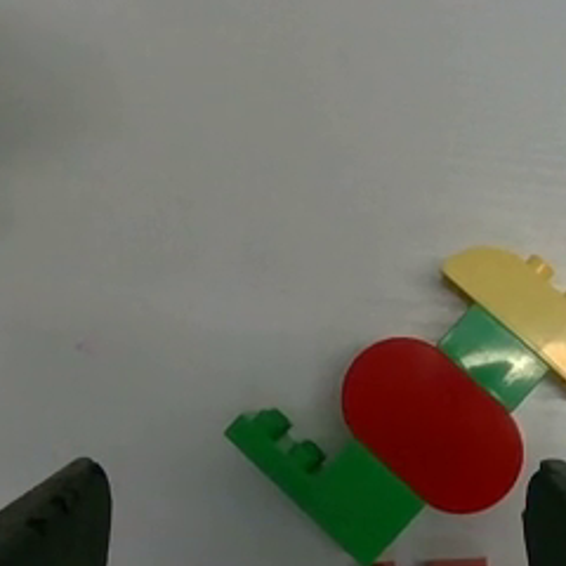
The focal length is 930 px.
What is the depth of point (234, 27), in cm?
33.6
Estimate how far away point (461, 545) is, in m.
0.316
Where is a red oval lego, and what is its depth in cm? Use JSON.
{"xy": [413, 406], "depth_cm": 29.0}
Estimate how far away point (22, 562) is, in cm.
10.5
